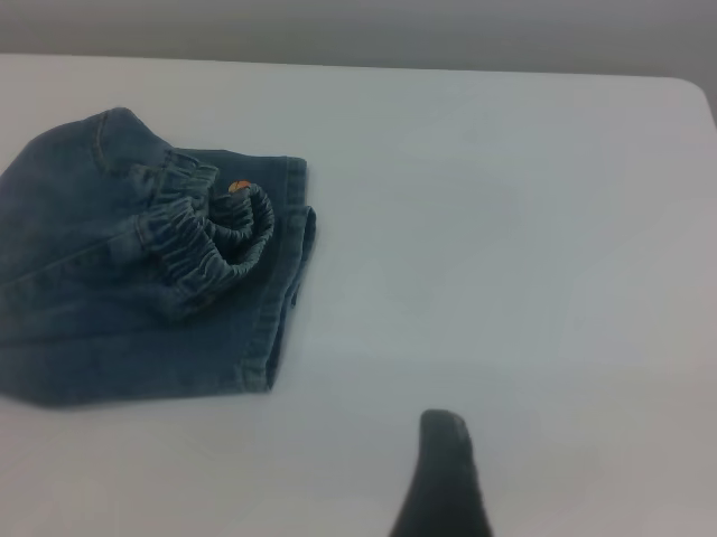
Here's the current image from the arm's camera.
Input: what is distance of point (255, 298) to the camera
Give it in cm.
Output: Around 50.0cm
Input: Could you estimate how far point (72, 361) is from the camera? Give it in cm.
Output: Around 47.2cm
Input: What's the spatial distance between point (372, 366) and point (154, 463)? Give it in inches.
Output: Around 6.2in
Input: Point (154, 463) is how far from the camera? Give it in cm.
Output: Around 44.0cm
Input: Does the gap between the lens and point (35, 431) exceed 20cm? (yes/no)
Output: Yes
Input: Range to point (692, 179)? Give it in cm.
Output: Around 58.5cm
